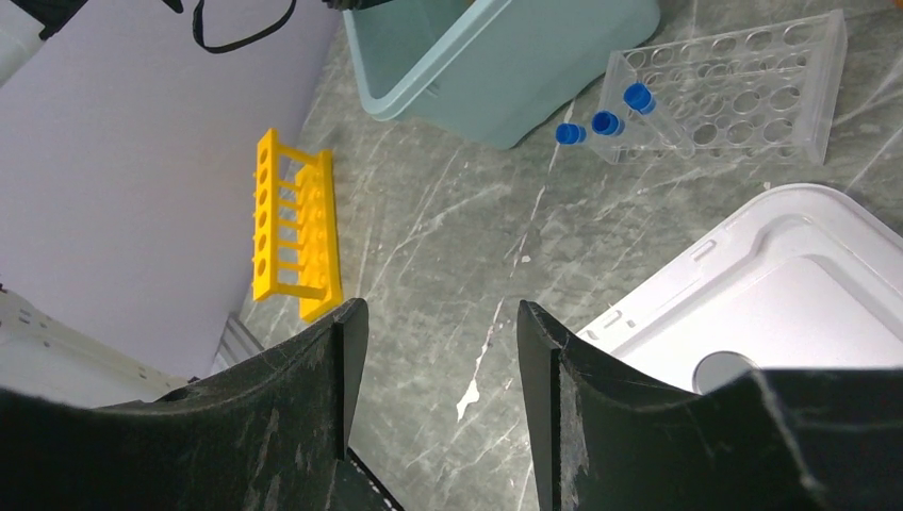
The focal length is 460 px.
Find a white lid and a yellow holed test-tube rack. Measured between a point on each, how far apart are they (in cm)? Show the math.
White lid: pixel (778, 293), depth ~ 25.1 cm
Yellow holed test-tube rack: pixel (317, 287), depth ~ 58.0 cm
Gap in the image plane ~ 35.4 cm
Depth gap = 58.0 - 25.1 = 32.9 cm
Straight-line distance = sqrt(gap in the image plane**2 + depth gap**2) = sqrt(35.4**2 + 32.9**2) = 48.3 cm
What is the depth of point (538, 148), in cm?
40.6
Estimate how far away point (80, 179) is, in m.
0.592
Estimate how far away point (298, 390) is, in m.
0.086
